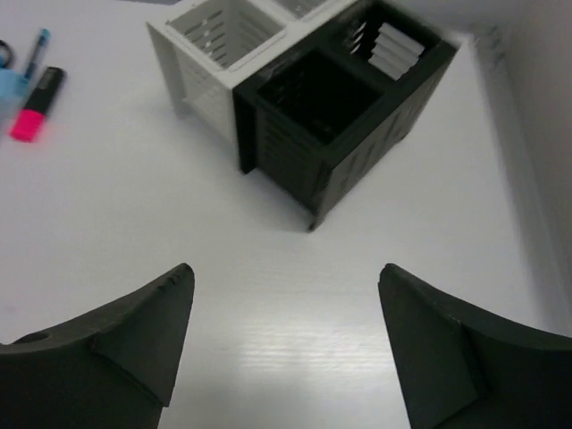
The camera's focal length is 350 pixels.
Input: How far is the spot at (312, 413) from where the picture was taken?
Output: 0.305 metres or so.
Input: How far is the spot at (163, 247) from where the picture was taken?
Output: 0.355 metres or so.
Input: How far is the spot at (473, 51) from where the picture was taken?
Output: 0.526 metres or so.
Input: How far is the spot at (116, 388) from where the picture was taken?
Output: 0.083 metres or so.
